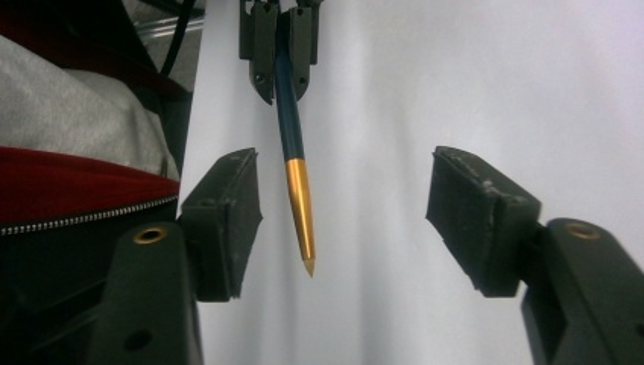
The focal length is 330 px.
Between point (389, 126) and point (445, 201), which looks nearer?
point (445, 201)

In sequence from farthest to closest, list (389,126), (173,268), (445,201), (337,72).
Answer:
1. (337,72)
2. (389,126)
3. (445,201)
4. (173,268)

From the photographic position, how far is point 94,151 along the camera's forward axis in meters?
0.235

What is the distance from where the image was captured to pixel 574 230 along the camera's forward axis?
7.0cm

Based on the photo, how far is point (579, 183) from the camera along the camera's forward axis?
0.584 feet

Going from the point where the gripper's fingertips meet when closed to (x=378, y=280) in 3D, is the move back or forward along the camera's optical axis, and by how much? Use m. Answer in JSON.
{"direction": "forward", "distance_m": 0.065}

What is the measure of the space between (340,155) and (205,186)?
0.445ft

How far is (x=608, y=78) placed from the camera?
198 millimetres

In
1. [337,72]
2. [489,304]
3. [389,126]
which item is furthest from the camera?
[337,72]

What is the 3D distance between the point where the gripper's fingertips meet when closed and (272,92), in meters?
0.065

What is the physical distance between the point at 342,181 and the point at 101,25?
0.371m

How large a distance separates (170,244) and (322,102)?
0.582ft

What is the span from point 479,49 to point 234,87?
0.176 meters

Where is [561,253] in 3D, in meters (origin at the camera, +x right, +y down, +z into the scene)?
(0.047, 0.014, 0.064)

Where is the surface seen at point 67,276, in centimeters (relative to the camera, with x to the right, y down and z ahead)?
(-14.0, 5.1, 18.1)

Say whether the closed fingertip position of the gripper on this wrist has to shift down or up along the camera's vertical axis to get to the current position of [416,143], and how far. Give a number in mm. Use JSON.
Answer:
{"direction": "up", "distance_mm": 33}

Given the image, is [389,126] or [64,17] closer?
[389,126]

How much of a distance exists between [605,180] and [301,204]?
0.172 metres

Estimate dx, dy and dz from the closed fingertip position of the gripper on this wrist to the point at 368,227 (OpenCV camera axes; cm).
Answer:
(1.8, 1.7, 7.7)

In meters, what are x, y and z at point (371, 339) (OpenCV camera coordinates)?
(0.026, 0.079, 0.166)

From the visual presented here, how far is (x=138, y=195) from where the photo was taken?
224 mm

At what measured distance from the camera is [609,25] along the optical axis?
212mm

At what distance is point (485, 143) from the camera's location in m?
0.196

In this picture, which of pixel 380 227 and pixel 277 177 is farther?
pixel 277 177

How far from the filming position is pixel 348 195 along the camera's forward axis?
199 mm

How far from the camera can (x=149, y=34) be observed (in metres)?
1.217

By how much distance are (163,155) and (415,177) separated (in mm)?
201
